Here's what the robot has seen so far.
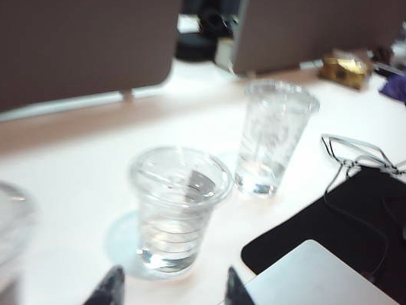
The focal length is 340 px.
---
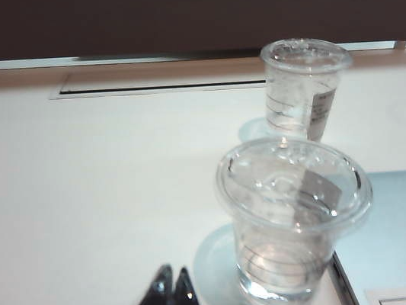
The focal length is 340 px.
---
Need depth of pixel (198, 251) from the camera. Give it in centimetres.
30.8
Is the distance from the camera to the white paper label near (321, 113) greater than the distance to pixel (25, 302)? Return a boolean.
True
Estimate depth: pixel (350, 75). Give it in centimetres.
63.2
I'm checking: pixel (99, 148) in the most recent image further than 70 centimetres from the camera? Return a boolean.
False
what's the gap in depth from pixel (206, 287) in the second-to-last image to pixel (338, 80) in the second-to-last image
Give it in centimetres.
72.8
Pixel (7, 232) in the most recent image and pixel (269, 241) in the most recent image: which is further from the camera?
pixel (7, 232) in the most recent image
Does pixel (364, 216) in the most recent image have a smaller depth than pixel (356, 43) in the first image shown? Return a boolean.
True
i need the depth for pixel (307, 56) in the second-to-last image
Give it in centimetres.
106.6
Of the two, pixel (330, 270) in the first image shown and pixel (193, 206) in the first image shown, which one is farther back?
pixel (330, 270) in the first image shown
